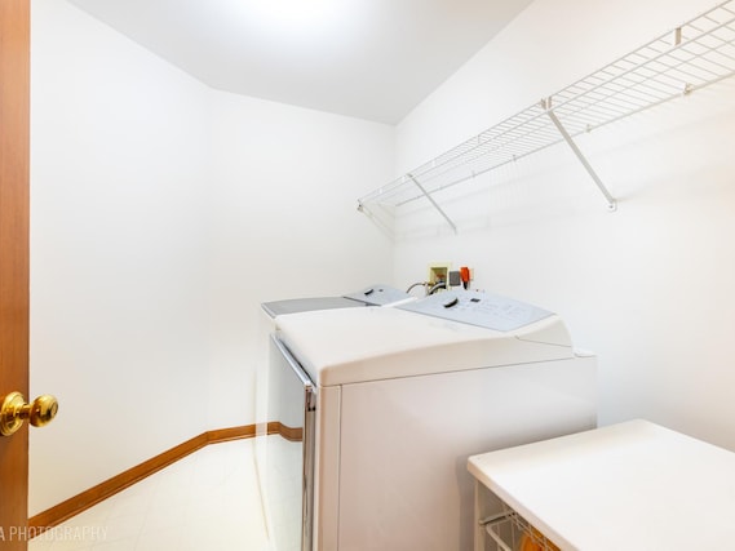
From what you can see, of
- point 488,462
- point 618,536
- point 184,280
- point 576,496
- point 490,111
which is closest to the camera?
point 618,536

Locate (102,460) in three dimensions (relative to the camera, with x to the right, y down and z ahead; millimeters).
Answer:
(-1449, 1010, 1816)

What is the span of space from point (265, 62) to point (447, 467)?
2279 millimetres

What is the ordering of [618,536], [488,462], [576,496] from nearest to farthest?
[618,536] < [576,496] < [488,462]

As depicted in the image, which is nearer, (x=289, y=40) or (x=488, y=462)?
(x=488, y=462)

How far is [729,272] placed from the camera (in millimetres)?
896

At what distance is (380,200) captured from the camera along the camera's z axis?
2.79 m

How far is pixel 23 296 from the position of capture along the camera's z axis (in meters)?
0.67

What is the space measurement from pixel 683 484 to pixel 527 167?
48.9 inches

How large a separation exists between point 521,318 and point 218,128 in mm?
2364

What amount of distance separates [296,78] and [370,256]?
1.38 metres

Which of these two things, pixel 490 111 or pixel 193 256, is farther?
pixel 193 256

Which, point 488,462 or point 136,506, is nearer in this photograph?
point 488,462

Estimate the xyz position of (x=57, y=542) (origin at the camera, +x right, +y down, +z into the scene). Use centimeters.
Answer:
(-142, 123, 152)

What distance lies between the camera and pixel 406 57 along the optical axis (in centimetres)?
192

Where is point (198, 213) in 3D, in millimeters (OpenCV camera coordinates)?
(-1169, -429, 2299)

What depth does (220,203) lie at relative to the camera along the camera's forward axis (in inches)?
94.0

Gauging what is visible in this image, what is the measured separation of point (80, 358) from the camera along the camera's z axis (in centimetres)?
172

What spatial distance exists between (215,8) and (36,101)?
92 cm

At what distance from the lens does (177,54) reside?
78.4 inches

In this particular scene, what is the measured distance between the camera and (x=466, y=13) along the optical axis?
157 centimetres

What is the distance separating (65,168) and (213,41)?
1.02m

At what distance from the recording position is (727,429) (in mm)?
889
